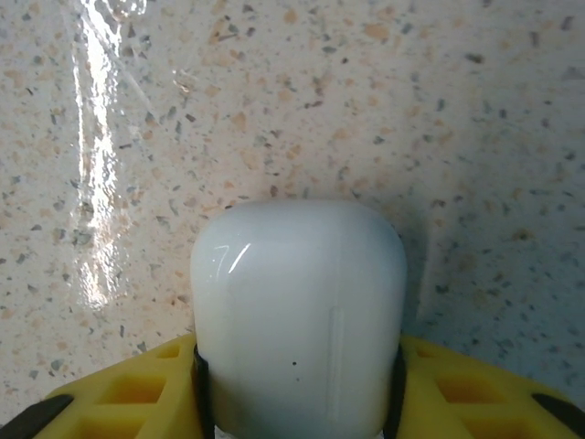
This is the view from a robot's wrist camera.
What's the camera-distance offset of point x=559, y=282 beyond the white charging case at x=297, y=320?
3.2cm
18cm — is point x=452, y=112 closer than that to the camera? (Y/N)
Y
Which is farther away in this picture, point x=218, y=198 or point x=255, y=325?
Point x=218, y=198
